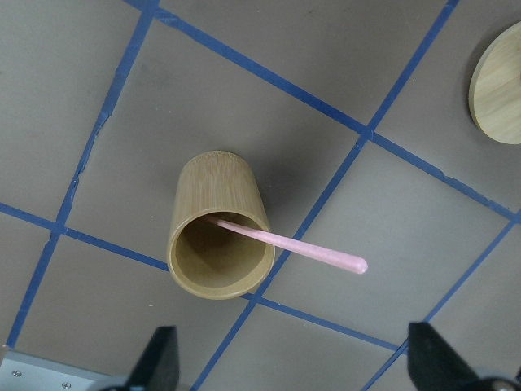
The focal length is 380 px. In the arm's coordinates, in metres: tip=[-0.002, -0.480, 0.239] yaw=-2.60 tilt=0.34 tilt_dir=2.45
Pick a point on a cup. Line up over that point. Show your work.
Cup: at (217, 264)
Spot straight below the gripper: (249, 174)
Error right in the picture ≈ -0.034 m
Error up in the picture ≈ -0.070 m
Picture right, in the arm's axes = (cos(yaw), sin(yaw)) = (cos(-2.60), sin(-2.60)) = (-0.857, -0.516)
Picture up, in the arm's axes = (-sin(yaw), cos(yaw)) = (0.516, -0.857)
Move = error right · picture right + error up · picture up = -0.034 · (-0.857, -0.516) + (-0.070) · (0.516, -0.857) = (-0.007, 0.078) m
Goal = tip + move = (-0.002, -0.480) + (-0.007, 0.078) = (-0.009, -0.402) m
Distance to move = √((-0.007)² + 0.078²) = 0.078 m
Lined up before moving (within 0.02 m)? 0.078 ≥ 0.02, so no
